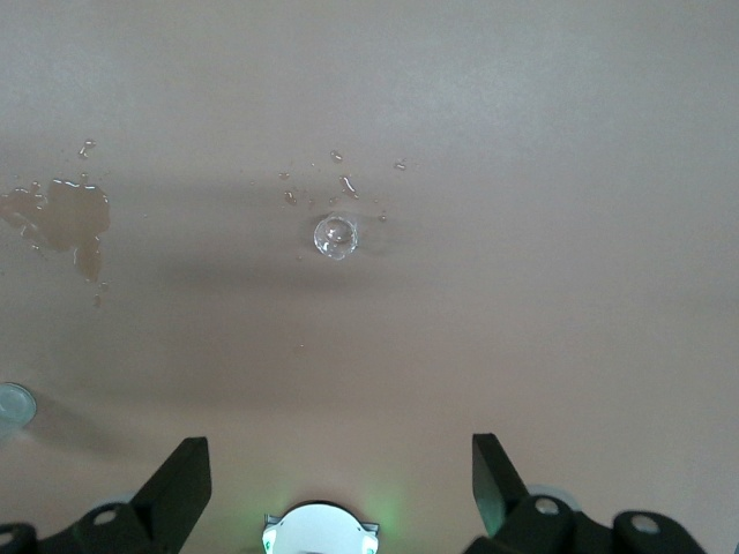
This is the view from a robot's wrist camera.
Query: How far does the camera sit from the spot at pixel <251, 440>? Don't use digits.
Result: sixty-nine centimetres
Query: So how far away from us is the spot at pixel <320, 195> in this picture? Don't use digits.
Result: fifty-seven centimetres
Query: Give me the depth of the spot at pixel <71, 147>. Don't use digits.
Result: fifty-six centimetres
